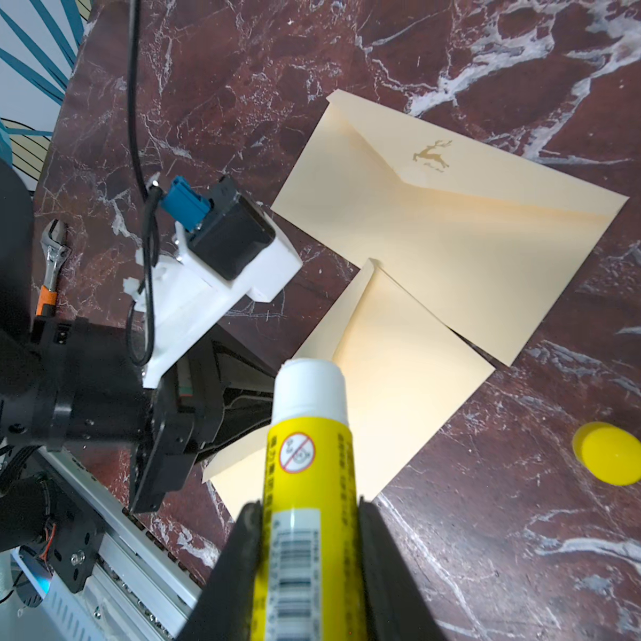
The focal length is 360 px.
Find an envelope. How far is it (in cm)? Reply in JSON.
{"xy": [477, 225], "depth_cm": 24.0}
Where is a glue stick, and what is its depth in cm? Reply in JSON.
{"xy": [310, 588], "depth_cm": 6.7}
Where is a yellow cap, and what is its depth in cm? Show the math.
Pixel: (609, 450)
Opposite edges: (598, 478), (621, 429)
Size in the image = sqrt((621 - 598)**2 + (478 - 429)**2) = 54 px
True size ~ 2.5 cm
Distance from the camera = focal length * true size / size in the image = 360 * 2.5 / 54 = 16.7 cm
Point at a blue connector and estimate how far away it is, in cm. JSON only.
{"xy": [188, 208], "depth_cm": 15.0}
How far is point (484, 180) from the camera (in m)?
0.24
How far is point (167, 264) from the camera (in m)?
0.16
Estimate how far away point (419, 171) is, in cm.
26.0
